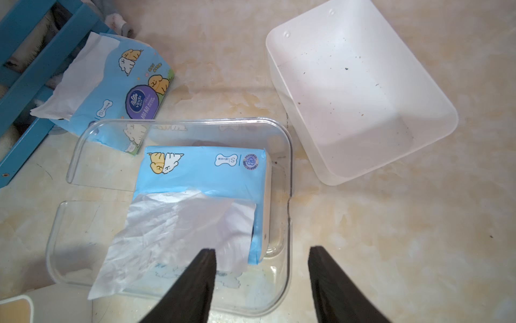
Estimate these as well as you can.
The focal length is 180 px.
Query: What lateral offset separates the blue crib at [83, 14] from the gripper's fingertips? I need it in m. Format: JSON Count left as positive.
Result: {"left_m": 0.26}
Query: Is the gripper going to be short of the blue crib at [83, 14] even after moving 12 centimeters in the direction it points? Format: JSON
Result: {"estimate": true}
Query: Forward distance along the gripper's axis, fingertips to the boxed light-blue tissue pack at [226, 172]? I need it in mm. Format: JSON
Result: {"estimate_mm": 88}
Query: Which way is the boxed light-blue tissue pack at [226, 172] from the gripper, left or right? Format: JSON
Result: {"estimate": "left"}
